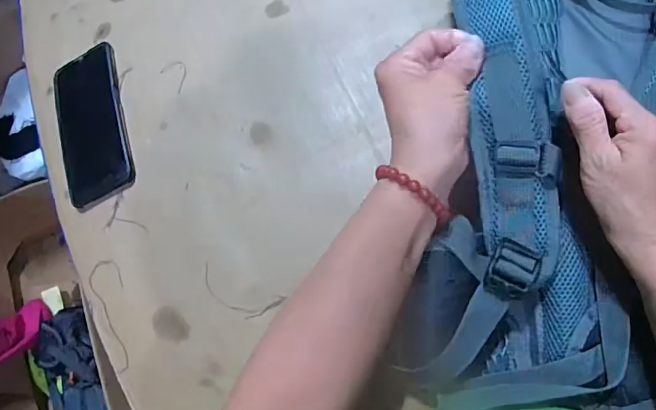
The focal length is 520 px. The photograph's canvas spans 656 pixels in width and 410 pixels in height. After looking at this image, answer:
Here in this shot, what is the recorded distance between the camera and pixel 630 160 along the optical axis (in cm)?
26.7

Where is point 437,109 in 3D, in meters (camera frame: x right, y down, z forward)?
(0.066, -0.059, 0.311)

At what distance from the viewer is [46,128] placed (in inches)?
20.00

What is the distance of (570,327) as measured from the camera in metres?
0.347

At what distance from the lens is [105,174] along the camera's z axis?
481mm

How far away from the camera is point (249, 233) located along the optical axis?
17.92 inches

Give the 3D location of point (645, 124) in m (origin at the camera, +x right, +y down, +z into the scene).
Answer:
(0.187, -0.055, 0.268)

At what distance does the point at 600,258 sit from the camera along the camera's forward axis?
0.349m

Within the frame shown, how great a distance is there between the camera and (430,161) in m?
0.312

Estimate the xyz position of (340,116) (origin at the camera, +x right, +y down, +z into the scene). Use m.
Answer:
(0.009, -0.080, 0.466)

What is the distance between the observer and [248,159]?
1.524 feet

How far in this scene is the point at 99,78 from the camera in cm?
49.9
